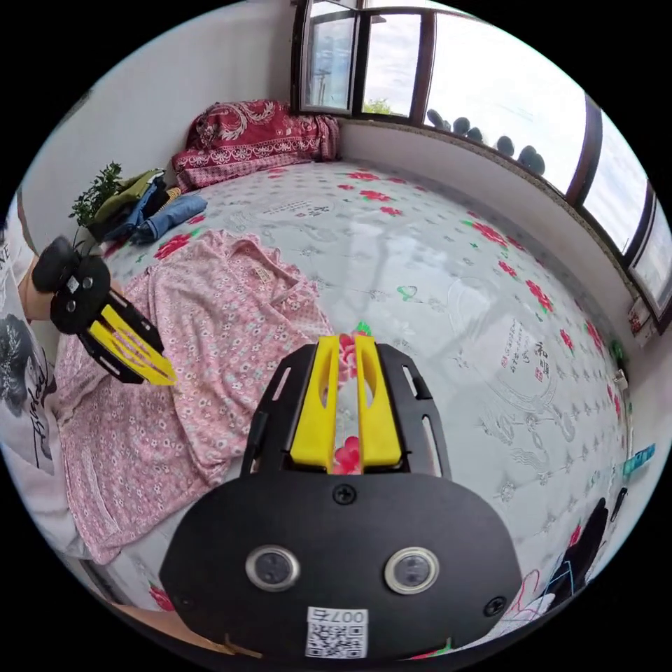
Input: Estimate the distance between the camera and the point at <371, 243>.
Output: Approximately 16.3 inches.
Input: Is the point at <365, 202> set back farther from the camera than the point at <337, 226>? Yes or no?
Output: Yes.
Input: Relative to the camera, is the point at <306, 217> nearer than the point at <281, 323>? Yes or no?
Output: No.
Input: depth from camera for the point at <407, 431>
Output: Approximately 2.6 inches.
